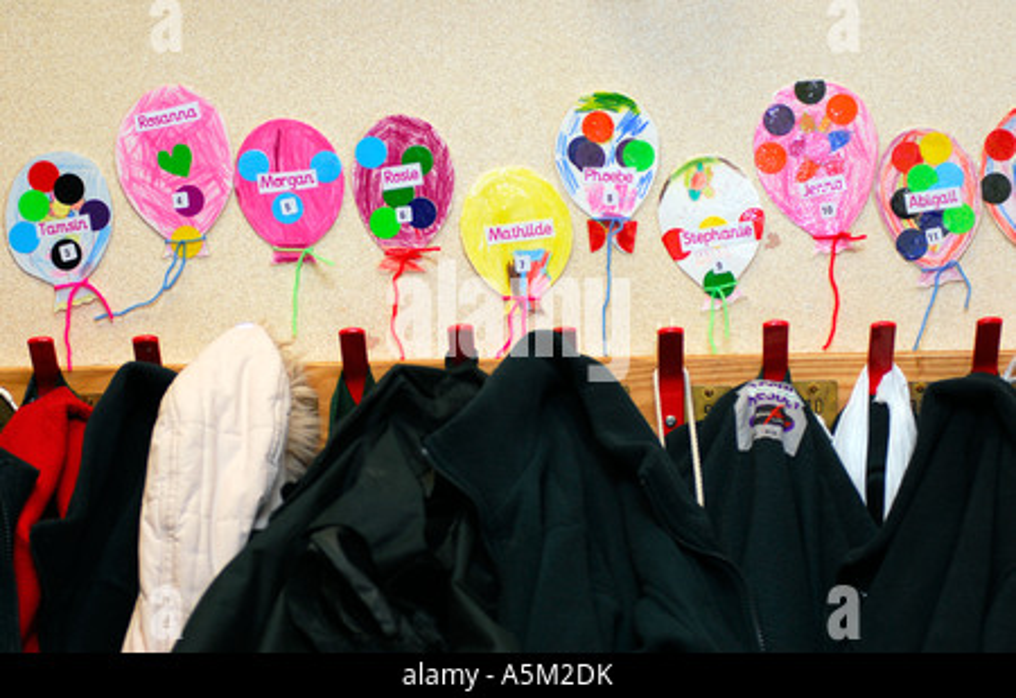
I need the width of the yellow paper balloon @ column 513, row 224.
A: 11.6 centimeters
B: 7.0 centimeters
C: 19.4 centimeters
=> A
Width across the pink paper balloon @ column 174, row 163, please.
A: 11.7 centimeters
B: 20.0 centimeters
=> A
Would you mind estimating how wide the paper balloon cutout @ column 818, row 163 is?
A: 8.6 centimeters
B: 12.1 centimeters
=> B
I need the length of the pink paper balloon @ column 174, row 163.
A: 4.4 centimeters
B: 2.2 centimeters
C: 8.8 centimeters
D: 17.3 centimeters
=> D
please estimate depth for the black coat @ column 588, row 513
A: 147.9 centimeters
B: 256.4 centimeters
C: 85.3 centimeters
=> C
